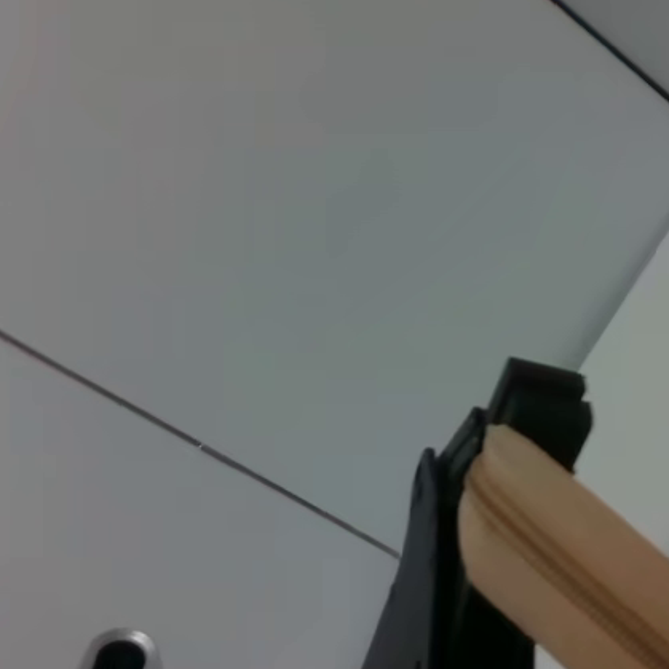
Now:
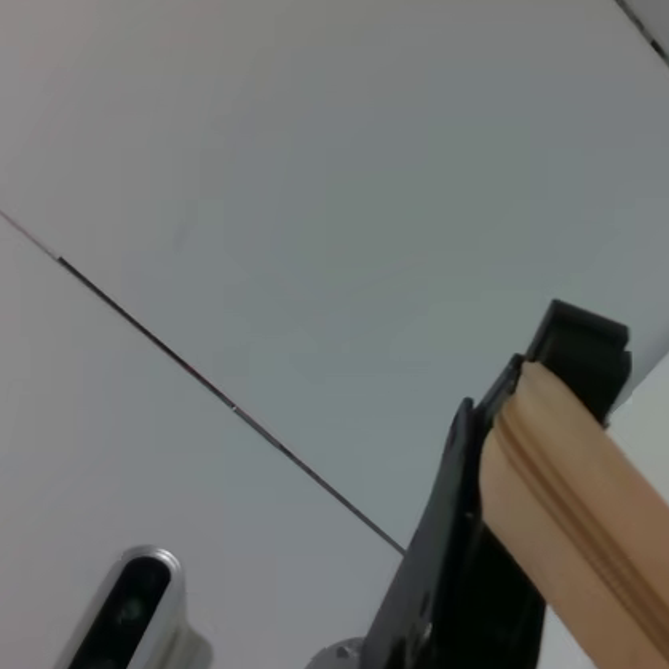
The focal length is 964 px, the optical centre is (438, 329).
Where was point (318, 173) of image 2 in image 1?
[237, 194]
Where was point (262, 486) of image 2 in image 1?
[246, 517]
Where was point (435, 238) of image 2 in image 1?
[369, 237]
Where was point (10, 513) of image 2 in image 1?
out of view
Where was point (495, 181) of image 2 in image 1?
[418, 167]
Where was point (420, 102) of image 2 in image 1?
[326, 104]
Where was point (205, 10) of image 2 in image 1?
[86, 53]
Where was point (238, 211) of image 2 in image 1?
[164, 249]
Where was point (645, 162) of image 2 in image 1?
[565, 119]
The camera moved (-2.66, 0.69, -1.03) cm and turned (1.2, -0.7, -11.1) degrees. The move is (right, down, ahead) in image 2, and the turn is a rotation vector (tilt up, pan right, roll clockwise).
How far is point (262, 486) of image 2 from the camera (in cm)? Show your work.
Match in image 1: (246, 517)
Lens distortion: small
Without the rotation = (246, 517) rotated by (-1.2, 0.7, 11.1) degrees = (223, 498)
Shift in x = 223 - 262 = -39 px
Pixels from centre = 223 - 438 = -215 px
Depth = (focal length · move right - pixels from centre · move ahead) / shift = (964 · (-2.66) - (-215) · (-1.03)) / (-39) = (-2564.24 - 221.45) / (-39) = -2785.69 / (-39) = 71.4 cm
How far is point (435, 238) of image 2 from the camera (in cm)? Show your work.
Match in image 1: (369, 237)
Lens distortion: small
Without the rotation = (369, 237) rotated by (-1.2, 0.7, 11.1) degrees = (398, 247)
Shift in x = 398 - 435 = -37 px
Pixels from centre = 398 - 438 = -40 px
Depth = (focal length · move right - pixels from centre · move ahead) / shift = (964 · (-2.66) - (-40) · (-1.03)) / (-37) = (-2564.24 - 41.2) / (-37) = -2605.44 / (-37) = 70.4 cm
